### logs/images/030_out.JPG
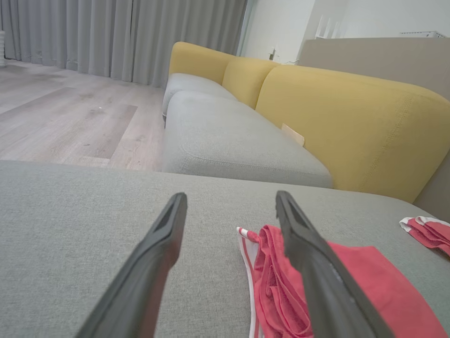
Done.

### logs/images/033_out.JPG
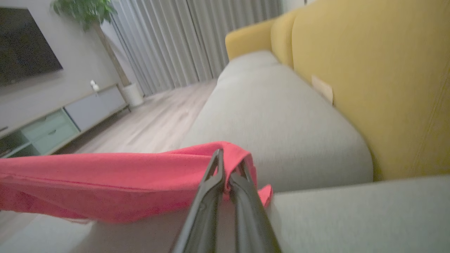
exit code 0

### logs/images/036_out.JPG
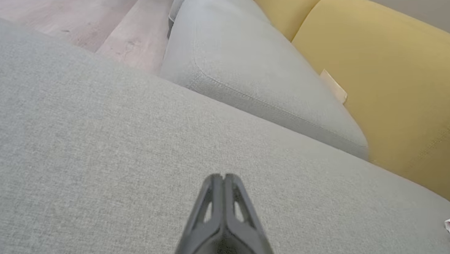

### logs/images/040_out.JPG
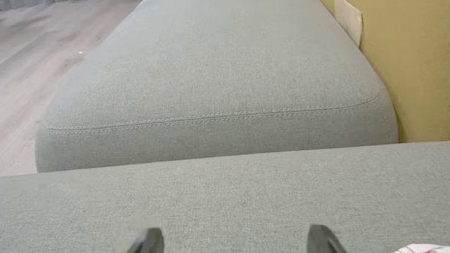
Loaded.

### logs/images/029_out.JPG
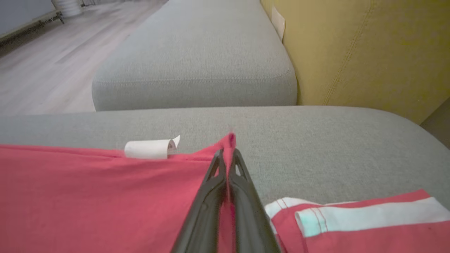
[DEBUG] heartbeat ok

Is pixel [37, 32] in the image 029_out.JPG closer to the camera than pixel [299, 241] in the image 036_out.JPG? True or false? False.
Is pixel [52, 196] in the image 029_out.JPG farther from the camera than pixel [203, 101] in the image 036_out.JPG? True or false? False.
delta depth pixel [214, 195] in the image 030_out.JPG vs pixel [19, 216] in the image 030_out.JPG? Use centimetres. 13.8
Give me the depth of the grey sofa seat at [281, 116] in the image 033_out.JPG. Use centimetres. 57.0
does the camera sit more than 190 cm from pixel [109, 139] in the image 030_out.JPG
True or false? False.
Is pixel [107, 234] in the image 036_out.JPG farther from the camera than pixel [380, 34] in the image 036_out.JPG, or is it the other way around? pixel [380, 34] in the image 036_out.JPG
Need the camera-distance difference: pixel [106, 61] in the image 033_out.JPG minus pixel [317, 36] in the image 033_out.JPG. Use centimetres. 221.9
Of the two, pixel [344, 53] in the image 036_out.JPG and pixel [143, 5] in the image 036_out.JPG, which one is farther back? pixel [143, 5] in the image 036_out.JPG
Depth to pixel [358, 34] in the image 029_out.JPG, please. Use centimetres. 28.5
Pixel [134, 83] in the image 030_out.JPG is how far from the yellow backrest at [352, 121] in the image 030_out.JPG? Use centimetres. 327.0
